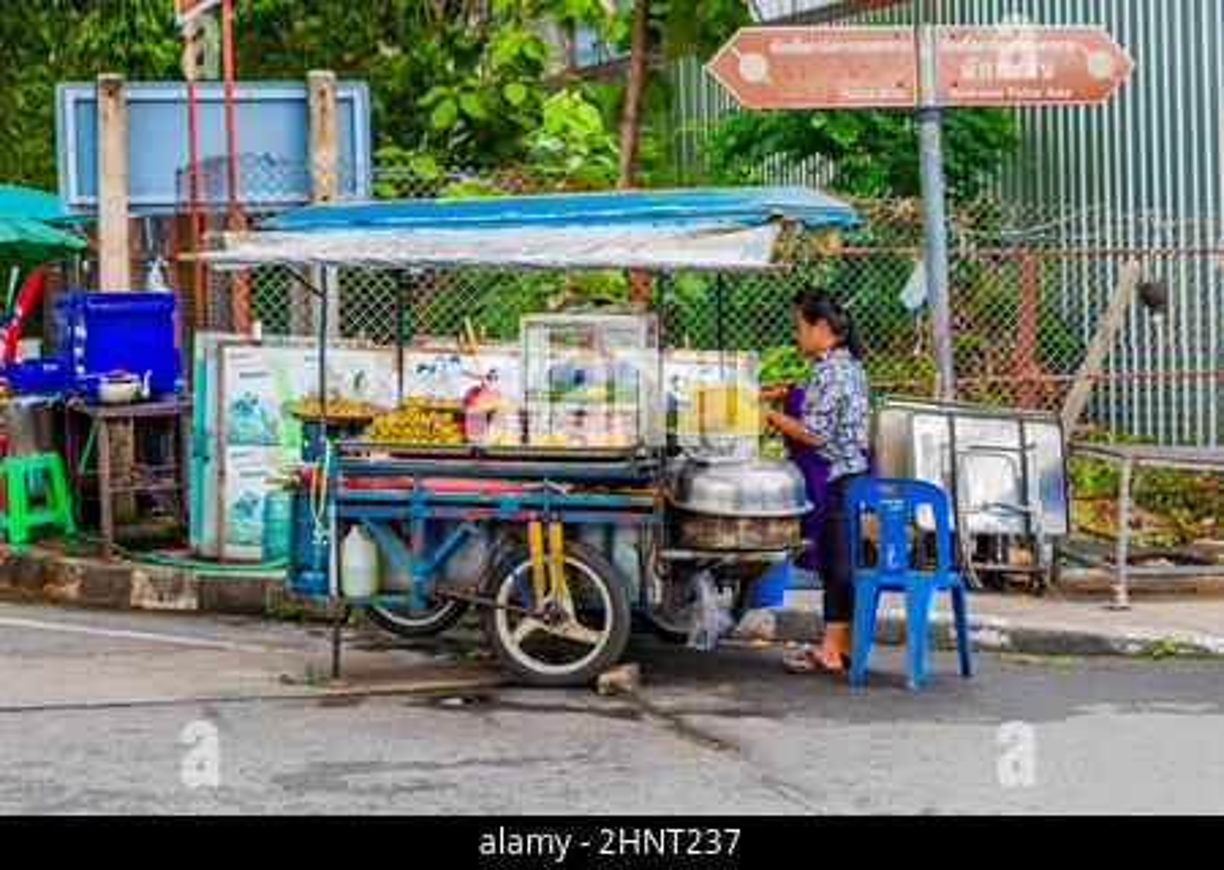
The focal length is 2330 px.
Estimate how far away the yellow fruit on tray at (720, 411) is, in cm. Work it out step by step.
Edges: (677, 409), (761, 409)
True size ≈ 36.2 cm
Size in pixels = 761 - 677 = 84 px
Depth = focal length · true size / size in pixels = 2330 · 36.2 / 84 = 1004.1 cm
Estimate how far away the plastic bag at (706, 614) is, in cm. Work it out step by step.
Edges: (709, 570), (702, 650)
True size ≈ 34.7 cm
Size in pixels = √((709 - 702)² + (650 - 570)²) = 80 px
Depth = focal length · true size / size in pixels = 2330 · 34.7 / 80 = 1010.6 cm
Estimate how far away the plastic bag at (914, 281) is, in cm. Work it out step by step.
Edges: (924, 260), (905, 308)
True size ≈ 29.3 cm
Size in pixels = √((924 - 905)² + (308 - 260)²) = 52 px
Depth = focal length · true size / size in pixels = 2330 · 29.3 / 52 = 1312.9 cm
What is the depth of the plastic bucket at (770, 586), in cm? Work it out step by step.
Edges: (778, 561), (765, 608)
True size ≈ 21.6 cm
Size in pixels = √((778 - 765)² + (608 - 561)²) = 49 px
Depth = focal length · true size / size in pixels = 2330 · 21.6 / 49 = 1027.1 cm
